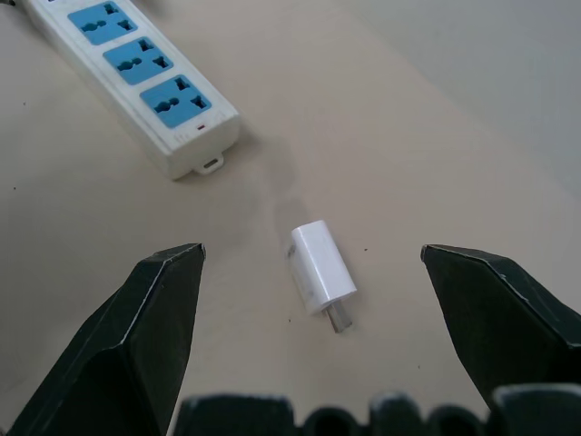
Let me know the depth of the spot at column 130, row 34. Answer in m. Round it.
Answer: 0.24 metres.
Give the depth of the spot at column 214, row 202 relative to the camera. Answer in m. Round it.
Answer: 0.24 metres.
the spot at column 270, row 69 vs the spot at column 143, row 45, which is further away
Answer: The spot at column 270, row 69.
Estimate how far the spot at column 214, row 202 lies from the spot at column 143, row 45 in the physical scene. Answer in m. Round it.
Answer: 0.12 metres.
